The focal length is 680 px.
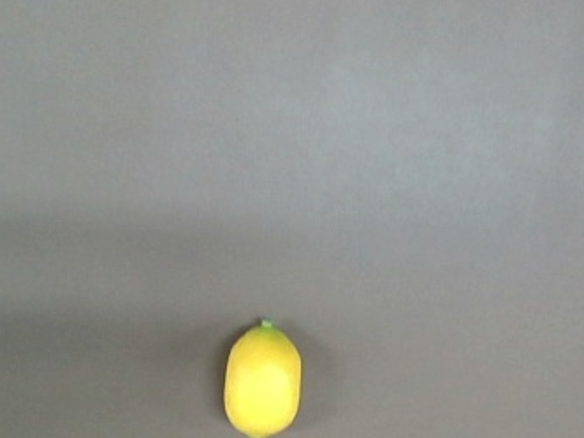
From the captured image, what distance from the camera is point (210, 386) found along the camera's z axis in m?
0.580

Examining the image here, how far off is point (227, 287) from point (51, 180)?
160mm

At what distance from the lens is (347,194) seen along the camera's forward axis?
56.9 centimetres

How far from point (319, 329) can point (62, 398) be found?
0.214 metres

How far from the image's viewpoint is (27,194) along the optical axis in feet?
1.863

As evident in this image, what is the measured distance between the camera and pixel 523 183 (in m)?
0.569

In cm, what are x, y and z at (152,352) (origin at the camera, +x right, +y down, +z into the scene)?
(-11.3, 11.0, 57.8)

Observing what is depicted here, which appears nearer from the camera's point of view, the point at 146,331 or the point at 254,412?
the point at 254,412

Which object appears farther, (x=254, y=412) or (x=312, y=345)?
(x=312, y=345)

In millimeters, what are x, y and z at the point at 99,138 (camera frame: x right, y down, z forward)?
(-149, -63, 565)

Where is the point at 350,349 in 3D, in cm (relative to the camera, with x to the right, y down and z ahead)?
(5.1, 11.1, 57.9)

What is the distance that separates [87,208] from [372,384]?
0.900ft

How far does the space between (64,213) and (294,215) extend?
0.592ft

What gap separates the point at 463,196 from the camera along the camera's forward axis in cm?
57.0

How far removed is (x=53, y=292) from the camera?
0.574 m

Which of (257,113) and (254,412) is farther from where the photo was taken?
(257,113)

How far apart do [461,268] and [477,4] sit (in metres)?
0.223

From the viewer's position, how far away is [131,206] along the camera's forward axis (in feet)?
1.867

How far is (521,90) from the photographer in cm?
56.4

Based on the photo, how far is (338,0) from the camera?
0.558 meters

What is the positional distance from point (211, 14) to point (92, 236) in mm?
200
